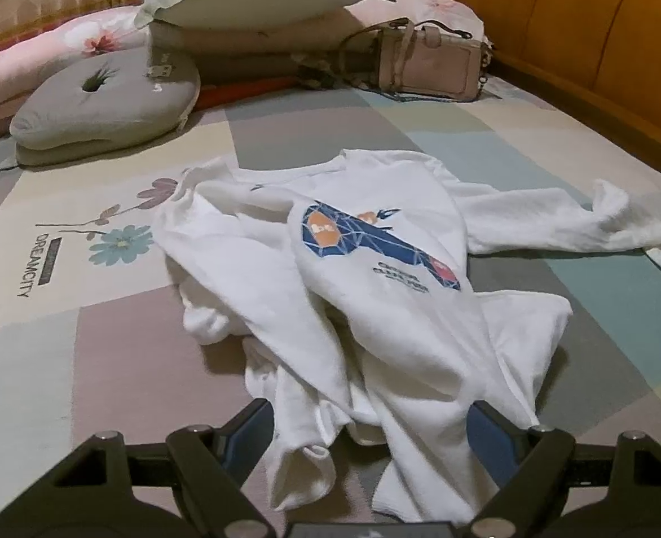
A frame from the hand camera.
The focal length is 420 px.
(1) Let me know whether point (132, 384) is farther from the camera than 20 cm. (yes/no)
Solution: Yes
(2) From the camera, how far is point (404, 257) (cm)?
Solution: Somewhere near 23.7 cm.
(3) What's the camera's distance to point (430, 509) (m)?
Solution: The camera is 0.173 m from point (430, 509).
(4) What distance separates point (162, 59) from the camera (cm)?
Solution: It's 63.2 cm away.
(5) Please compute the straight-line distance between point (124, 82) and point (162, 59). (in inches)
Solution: Approximately 3.6 in.
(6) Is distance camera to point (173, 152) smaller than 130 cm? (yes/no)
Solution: Yes
